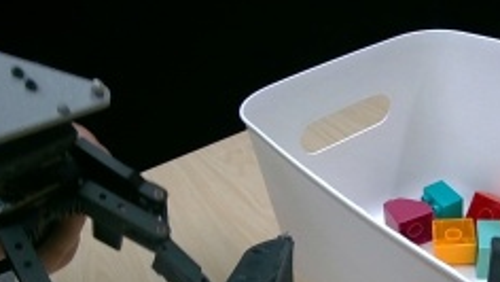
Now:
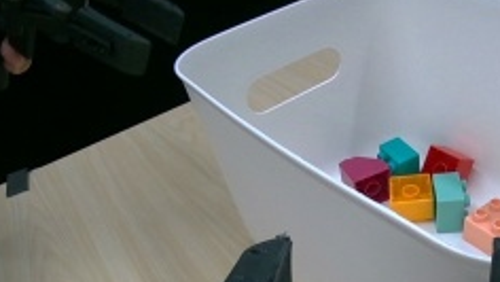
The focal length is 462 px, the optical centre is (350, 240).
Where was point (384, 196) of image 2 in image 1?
[426, 238]
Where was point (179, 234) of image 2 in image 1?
[224, 263]
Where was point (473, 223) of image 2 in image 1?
out of view
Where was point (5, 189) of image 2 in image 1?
hidden
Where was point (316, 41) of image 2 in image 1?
[370, 88]
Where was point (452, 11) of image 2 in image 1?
out of view
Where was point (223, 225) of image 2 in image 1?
hidden
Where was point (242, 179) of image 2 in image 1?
[297, 218]
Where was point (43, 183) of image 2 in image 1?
hidden
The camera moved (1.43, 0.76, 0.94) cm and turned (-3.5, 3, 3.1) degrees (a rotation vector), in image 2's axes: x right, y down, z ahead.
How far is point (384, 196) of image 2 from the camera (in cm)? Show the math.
In image 1: (426, 238)
Lens distortion: small
With the camera's turn undone = (426, 238) rotated by (3.5, -3, -3.1) degrees = (401, 206)
Parallax in x = 401 - 384 = 17 px
Pixels from centre = 401 - 350 = 51 px
Depth = (focal length * move right - pixels from centre * move ahead) / parallax = (462 * 1.43 - 51 * 0.94) / 17 = (660.66 - 47.94) / 17 = 612.72 / 17 = 36.0 cm
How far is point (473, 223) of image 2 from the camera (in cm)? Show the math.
In image 1: out of view, so can't triangulate
Depth ≈ 31.5 cm
